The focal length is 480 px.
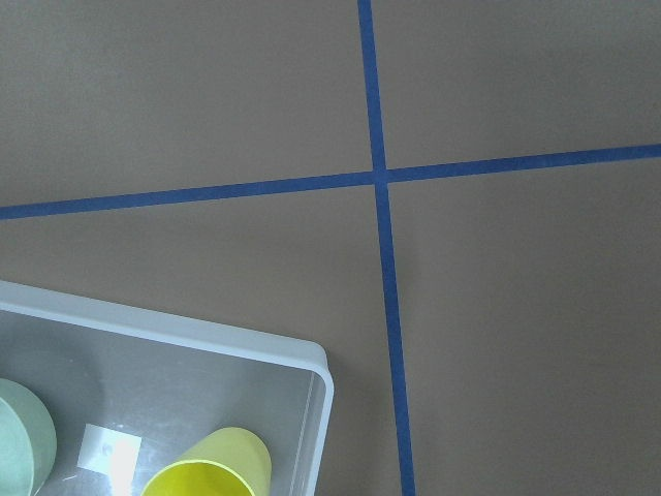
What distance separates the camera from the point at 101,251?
0.369 metres

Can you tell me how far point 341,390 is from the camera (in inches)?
14.12

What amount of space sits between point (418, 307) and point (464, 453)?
11.2 centimetres

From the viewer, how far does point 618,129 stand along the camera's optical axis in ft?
1.146

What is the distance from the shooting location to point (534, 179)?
1.156 feet

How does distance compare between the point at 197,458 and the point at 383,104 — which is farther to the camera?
the point at 383,104

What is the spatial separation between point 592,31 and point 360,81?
17.3cm

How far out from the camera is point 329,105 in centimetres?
36.0

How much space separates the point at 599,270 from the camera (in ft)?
1.148

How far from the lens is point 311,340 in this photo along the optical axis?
361mm

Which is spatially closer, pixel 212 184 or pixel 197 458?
pixel 197 458

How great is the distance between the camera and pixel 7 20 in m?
0.372

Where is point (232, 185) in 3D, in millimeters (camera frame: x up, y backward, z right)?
(49, -364, -74)

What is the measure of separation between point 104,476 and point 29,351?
0.369 ft

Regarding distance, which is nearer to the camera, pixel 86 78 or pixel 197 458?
pixel 197 458

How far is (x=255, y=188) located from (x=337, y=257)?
0.081 metres

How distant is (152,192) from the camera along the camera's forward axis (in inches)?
14.43

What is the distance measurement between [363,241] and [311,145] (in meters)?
0.082

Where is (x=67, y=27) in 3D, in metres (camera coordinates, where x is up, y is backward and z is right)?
(0.173, -0.370, -0.204)

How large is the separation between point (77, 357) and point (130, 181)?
0.141 metres

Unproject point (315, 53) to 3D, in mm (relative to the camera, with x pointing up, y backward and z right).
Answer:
(148, -360, -12)
